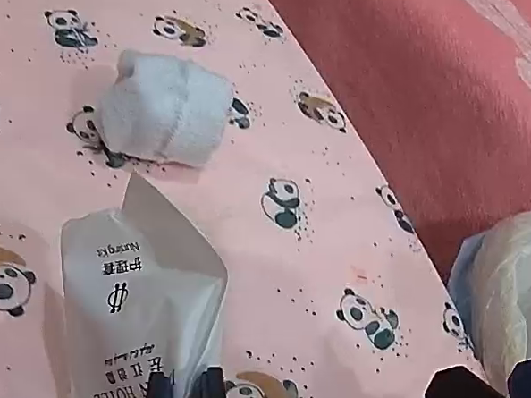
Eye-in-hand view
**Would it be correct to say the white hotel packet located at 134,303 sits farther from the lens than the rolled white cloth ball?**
no

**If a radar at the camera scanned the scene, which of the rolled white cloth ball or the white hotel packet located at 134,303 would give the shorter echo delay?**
the white hotel packet

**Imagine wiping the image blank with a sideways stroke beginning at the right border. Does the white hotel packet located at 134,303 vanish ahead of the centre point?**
no

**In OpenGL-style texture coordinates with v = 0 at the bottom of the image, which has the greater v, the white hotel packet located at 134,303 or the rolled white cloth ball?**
the rolled white cloth ball

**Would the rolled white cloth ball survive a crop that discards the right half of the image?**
yes

